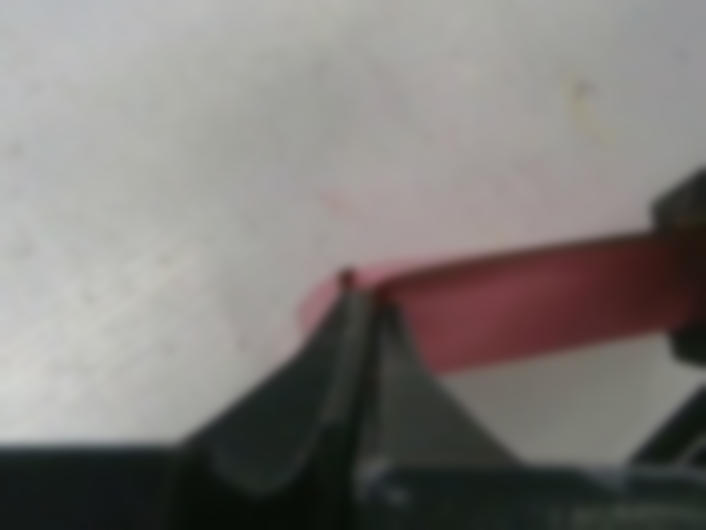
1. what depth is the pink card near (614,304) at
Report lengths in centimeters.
16.0
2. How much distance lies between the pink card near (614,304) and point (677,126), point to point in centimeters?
13.5
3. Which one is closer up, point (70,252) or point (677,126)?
point (70,252)
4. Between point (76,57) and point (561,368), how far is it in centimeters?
18.0
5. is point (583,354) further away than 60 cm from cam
no
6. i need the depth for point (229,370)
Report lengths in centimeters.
22.5
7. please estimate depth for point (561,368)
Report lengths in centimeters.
24.4
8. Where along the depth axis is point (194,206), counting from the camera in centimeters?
23.1
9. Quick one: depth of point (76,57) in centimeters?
23.2
